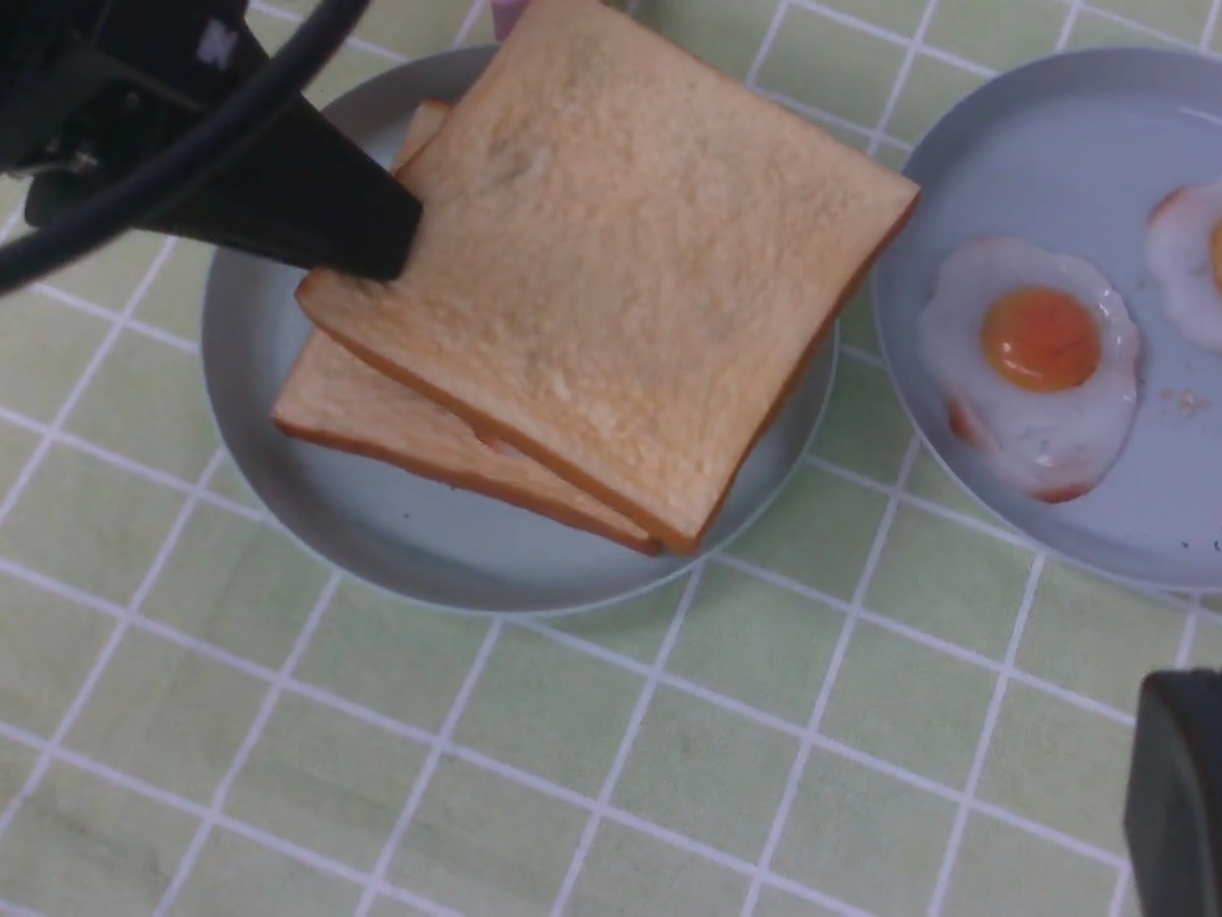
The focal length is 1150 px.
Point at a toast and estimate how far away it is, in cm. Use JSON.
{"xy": [660, 224], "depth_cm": 30.3}
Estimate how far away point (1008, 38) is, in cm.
41.4
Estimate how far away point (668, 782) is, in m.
0.324
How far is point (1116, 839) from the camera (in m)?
0.329
